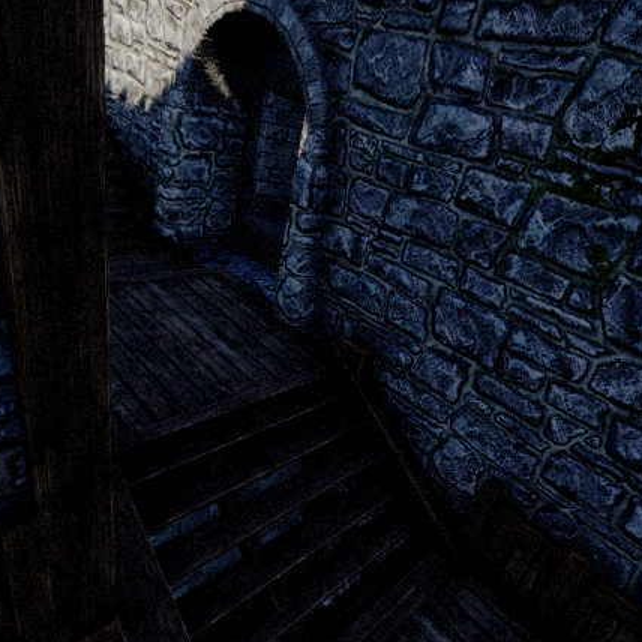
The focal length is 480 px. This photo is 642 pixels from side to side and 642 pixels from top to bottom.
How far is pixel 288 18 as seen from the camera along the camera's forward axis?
5.49 m

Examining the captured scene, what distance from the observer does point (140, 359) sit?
5.36 m

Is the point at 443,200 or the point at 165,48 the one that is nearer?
the point at 443,200

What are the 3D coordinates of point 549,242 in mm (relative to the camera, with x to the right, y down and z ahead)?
(1919, -656, 3872)

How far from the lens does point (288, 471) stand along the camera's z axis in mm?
6863

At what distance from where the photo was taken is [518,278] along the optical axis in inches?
163

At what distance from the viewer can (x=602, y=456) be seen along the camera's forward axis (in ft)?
12.6

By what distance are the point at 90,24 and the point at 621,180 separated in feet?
11.3

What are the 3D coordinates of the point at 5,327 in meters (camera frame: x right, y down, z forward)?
(-1.23, 0.03, 2.01)

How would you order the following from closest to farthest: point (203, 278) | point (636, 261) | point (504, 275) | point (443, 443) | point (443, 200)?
point (636, 261)
point (504, 275)
point (443, 200)
point (443, 443)
point (203, 278)

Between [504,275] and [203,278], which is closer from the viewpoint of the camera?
[504,275]

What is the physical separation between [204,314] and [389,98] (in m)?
3.50

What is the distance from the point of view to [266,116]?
7738 millimetres

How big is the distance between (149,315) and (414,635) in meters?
4.60

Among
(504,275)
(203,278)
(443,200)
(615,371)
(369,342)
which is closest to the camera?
(615,371)

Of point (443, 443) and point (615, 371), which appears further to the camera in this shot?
point (443, 443)

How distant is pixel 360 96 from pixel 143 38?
4.95 m

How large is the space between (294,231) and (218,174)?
10.4 feet

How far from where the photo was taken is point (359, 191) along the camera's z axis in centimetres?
532

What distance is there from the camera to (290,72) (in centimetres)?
708

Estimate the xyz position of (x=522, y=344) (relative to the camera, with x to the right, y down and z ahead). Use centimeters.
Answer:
(184, 21, 421)

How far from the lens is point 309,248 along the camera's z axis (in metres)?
5.87

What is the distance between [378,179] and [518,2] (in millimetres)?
1936
